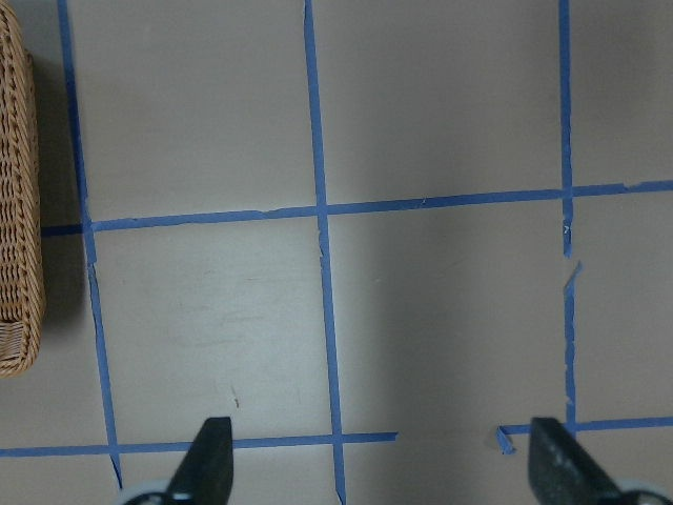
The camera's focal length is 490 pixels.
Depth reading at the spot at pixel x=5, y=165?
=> 17.4 in
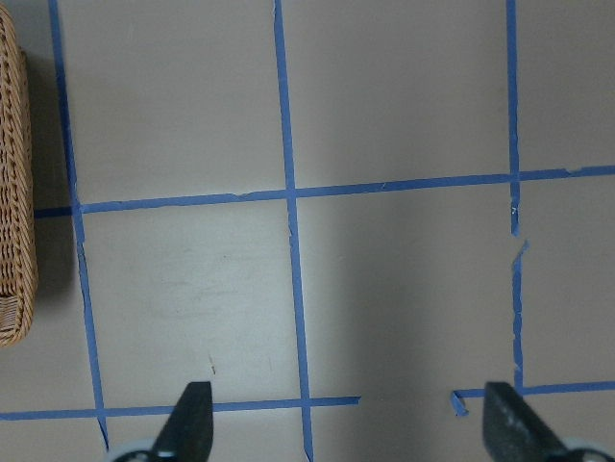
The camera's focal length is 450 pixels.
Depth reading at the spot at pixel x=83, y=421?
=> 20.5 in
